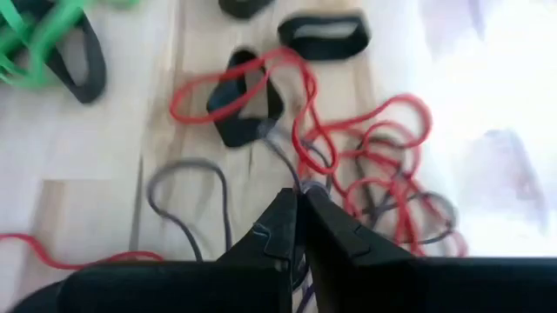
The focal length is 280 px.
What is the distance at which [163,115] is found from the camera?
15.1 cm

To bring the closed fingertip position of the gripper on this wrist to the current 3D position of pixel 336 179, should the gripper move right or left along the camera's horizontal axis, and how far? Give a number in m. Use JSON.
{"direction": "right", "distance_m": 0.022}

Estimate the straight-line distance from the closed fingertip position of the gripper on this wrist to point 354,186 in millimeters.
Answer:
55

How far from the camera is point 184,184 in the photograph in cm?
14.2

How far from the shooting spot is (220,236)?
0.137 metres

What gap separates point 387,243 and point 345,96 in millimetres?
120

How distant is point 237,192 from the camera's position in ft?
0.472

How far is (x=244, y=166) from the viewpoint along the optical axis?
0.487 feet

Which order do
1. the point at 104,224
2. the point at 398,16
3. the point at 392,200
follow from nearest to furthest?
the point at 104,224
the point at 392,200
the point at 398,16

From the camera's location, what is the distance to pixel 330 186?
0.151 m

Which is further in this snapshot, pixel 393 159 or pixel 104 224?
pixel 393 159

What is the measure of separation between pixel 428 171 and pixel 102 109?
0.184 meters

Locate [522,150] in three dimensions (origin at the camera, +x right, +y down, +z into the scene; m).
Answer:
(0.157, -0.002, 0.178)

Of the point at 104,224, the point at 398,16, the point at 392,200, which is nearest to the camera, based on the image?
the point at 104,224

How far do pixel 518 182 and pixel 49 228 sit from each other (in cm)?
25.6

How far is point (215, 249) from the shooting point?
0.135m

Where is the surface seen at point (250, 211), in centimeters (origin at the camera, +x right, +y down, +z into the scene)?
(-1.3, 2.8, 14.2)

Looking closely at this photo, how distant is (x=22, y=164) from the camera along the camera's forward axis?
0.133 metres

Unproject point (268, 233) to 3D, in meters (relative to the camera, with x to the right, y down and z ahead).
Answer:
(-0.002, 0.019, 0.069)

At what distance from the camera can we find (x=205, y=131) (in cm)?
15.1

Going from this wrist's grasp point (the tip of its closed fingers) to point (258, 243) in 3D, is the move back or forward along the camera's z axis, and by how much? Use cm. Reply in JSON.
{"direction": "back", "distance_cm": 4.5}

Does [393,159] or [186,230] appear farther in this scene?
[393,159]

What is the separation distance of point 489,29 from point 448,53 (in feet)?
0.150

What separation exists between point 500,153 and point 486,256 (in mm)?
66

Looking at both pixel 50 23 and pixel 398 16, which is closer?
pixel 50 23

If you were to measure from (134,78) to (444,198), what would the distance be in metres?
0.186

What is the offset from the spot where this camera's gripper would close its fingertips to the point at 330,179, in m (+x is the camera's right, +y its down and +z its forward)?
(0.018, -0.005, 0.043)
